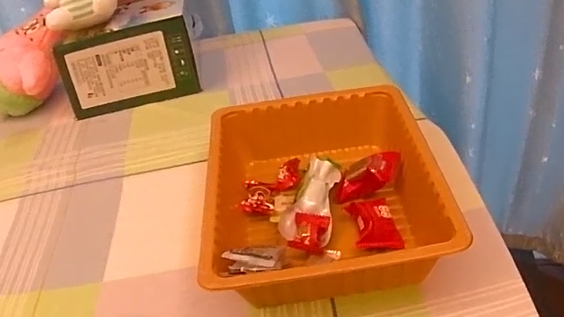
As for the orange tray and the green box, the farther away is the green box.
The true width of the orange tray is 21.7 centimeters.
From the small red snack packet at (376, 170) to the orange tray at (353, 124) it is 10.7 centimeters.
